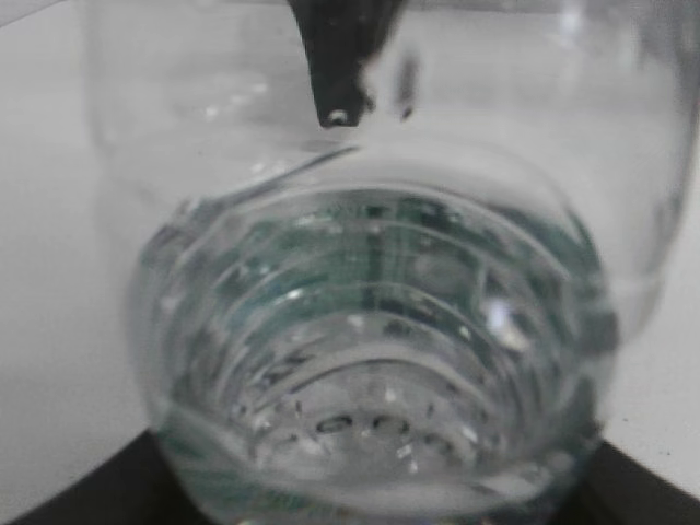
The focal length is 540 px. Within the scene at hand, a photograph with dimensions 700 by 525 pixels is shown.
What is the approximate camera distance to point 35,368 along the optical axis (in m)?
0.174

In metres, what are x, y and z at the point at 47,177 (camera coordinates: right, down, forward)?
(-0.149, -0.033, 0.267)

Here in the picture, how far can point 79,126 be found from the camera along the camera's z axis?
313 millimetres

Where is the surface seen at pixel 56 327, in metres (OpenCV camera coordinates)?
(-0.102, 0.029, 0.189)

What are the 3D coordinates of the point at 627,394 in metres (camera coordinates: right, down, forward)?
(0.087, 0.047, 0.171)

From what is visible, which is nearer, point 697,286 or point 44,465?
point 44,465

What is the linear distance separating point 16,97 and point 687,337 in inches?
14.96

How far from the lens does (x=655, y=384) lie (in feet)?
0.569

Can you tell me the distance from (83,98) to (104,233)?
0.150m

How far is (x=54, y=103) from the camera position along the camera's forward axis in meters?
0.336

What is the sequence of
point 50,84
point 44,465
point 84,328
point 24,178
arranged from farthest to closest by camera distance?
point 50,84 > point 24,178 > point 84,328 > point 44,465

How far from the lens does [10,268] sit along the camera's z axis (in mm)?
211

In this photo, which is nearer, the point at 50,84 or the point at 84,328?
the point at 84,328

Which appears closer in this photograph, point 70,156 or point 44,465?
point 44,465

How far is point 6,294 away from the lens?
200 mm

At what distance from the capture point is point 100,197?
0.259 m

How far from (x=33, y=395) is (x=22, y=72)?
11.58 inches

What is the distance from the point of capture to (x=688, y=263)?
226mm

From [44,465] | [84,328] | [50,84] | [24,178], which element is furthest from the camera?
[50,84]

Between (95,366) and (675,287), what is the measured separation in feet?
0.704

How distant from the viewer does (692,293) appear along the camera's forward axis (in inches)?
8.25

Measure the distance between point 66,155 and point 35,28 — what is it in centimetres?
24.3

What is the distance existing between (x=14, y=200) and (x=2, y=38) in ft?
0.857
